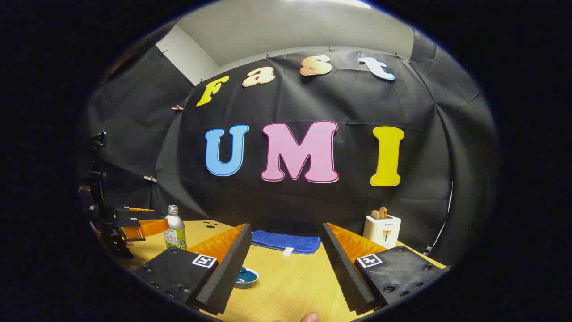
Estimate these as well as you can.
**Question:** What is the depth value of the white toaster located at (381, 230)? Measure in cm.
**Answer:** 38.1 cm

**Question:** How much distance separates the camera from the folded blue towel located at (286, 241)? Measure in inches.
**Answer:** 23.7 in

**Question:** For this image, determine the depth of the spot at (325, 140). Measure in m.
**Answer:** 0.675 m

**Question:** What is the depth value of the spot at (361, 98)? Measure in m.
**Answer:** 0.644 m

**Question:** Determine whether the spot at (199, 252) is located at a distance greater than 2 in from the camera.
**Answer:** Yep

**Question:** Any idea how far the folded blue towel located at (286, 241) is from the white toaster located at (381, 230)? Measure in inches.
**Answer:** 17.2 in

